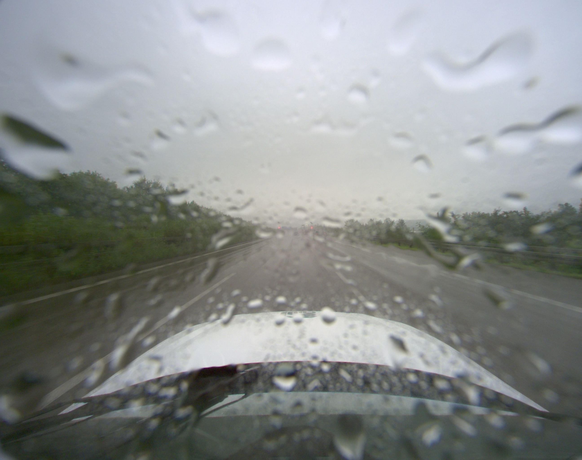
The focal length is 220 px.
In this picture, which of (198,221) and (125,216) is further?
(125,216)

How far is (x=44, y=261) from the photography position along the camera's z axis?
20.0 feet

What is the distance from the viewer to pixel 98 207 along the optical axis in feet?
106

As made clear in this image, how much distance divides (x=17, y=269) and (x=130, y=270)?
11.7ft

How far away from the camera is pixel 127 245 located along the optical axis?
9116 mm

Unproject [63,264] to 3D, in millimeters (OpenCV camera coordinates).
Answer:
(-6859, 1033, 6457)

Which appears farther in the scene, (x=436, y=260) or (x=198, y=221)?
(x=198, y=221)

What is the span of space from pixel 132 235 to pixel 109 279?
113 inches

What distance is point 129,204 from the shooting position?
1446 inches

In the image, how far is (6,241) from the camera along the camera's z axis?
571 cm

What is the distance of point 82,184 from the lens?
101 feet

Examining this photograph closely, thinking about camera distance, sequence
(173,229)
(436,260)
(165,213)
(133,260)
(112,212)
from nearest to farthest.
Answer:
(133,260), (436,260), (173,229), (112,212), (165,213)

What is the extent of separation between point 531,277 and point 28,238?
15.2 meters

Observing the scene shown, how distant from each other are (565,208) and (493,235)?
3497 centimetres

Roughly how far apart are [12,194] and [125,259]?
24.7 metres

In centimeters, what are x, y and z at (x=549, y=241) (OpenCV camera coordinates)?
(1759, 87, 1507)

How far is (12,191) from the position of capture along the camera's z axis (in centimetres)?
2162

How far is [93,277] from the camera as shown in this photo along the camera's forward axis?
23.6 ft

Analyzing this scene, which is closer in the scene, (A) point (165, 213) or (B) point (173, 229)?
(B) point (173, 229)

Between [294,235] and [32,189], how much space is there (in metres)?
39.6

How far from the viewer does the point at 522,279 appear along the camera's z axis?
6.70 m

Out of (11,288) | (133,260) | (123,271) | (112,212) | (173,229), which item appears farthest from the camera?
(112,212)

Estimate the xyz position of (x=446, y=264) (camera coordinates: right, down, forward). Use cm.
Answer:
(684, 157, 983)
